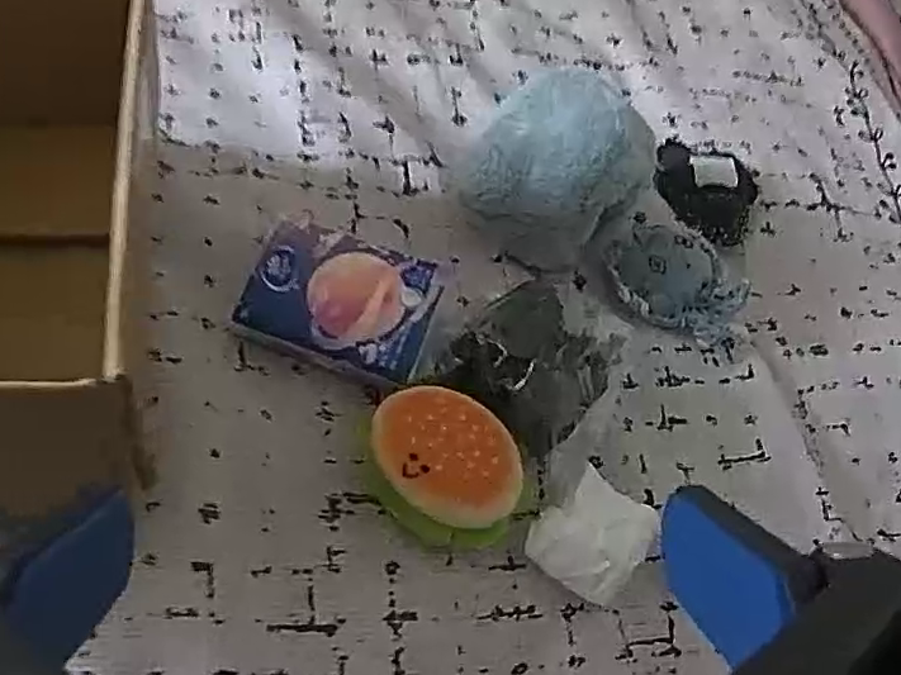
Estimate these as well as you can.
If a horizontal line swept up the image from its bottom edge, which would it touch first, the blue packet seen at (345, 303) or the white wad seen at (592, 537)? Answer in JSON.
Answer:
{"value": "the white wad"}
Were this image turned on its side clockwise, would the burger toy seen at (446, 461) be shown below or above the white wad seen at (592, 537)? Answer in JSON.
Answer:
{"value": "above"}
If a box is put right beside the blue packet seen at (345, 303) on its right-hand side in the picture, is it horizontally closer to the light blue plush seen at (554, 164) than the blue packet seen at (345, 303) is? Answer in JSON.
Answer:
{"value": "yes"}
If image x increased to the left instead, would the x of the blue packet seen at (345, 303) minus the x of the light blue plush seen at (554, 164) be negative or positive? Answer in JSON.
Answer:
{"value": "positive"}
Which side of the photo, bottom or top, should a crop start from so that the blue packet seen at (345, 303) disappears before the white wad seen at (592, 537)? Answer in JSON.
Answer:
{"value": "top"}
